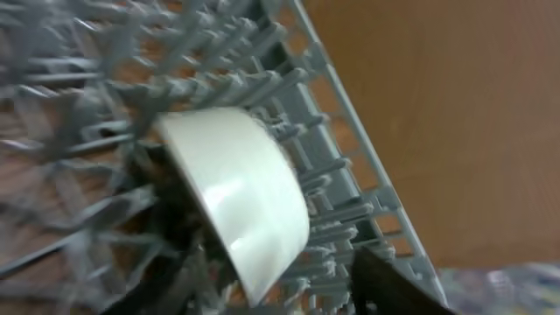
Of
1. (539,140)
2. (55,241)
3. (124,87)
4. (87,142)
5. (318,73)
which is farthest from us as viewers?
(539,140)

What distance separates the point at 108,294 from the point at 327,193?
10.55 inches

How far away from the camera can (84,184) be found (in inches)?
7.14

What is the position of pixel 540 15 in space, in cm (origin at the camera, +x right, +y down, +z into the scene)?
(36.6, -19.7, 39.4)

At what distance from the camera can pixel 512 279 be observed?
20.71 inches

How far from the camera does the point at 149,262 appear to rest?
0.191m

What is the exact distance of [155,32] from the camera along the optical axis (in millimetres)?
253

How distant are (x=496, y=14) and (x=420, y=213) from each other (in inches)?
14.13

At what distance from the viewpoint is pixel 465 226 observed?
0.533m

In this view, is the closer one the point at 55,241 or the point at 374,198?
the point at 55,241

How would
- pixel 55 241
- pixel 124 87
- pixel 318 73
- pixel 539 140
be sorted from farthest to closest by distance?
pixel 539 140 → pixel 318 73 → pixel 124 87 → pixel 55 241

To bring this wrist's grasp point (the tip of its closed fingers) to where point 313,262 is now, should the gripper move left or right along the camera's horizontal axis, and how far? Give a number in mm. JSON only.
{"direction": "right", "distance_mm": 37}

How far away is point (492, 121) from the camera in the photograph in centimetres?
45.8

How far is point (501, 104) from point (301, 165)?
342 mm

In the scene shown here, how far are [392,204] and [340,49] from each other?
0.328m

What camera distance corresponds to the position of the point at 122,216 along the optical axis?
0.618ft

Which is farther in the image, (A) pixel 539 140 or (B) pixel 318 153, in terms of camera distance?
(A) pixel 539 140

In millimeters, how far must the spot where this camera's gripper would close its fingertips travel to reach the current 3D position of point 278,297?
176

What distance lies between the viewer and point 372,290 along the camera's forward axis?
76mm

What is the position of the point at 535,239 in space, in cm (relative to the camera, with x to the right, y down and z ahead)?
(44.4, 14.2, 48.4)

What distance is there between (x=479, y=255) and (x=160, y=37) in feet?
2.101

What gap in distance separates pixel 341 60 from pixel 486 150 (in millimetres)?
297

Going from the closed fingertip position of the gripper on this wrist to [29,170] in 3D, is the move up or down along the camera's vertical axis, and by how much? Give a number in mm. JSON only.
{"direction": "up", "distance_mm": 27}

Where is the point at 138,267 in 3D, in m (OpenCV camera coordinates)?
(-0.091, 0.073, 0.186)

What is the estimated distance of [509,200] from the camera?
484 mm

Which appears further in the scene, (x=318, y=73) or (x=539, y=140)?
(x=539, y=140)

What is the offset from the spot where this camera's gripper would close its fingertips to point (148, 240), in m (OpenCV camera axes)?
(-0.089, 0.023, 0.101)
